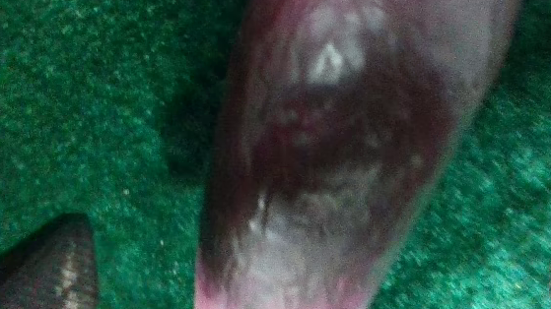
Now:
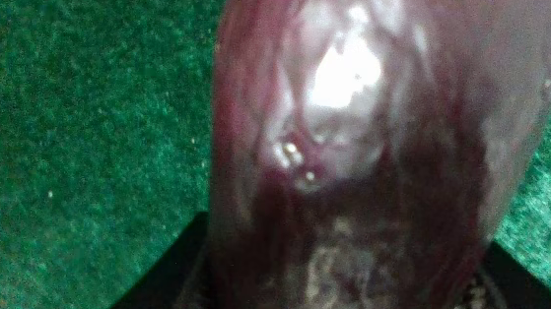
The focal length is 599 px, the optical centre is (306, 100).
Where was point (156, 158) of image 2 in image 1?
[119, 262]
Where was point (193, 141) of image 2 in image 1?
[162, 242]
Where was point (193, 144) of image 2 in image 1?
[162, 246]
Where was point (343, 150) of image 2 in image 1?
moved
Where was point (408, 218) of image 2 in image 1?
moved
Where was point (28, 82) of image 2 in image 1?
out of view
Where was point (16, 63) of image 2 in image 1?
out of view
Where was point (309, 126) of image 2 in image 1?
moved
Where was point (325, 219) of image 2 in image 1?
moved
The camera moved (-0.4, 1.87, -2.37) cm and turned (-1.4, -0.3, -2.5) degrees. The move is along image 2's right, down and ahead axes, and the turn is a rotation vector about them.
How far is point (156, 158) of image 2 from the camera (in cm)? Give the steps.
Match in image 1: (119, 262)
Lens distortion: small
Without the rotation = (119, 262) rotated by (1.4, 0.3, 2.5) degrees = (117, 238)
Parallax in y = 238 − 158 = 80 px
Pixels from centre = 238 − 100 = 138 px
Depth = (focal length × move down − pixels from centre × move ahead) / parallax = (599 × 1.87 − 138 × (-2.37)) / 80 = (1120.13 − (-327.06)) / 80 = 1447.19 / 80 = 18.1 cm
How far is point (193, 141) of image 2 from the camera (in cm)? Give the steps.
Match in image 1: (162, 242)
Lens distortion: small
Without the rotation = (162, 242) rotated by (1.4, 0.3, 2.5) degrees = (160, 220)
Parallax in y = 220 − 141 = 79 px
Pixels from centre = 220 − 100 = 120 px
Depth = (focal length × move down − pixels from centre × move ahead) / parallax = (599 × 1.87 − 120 × (-2.37)) / 79 = (1120.13 − (-284.4)) / 79 = 1404.53 / 79 = 17.8 cm
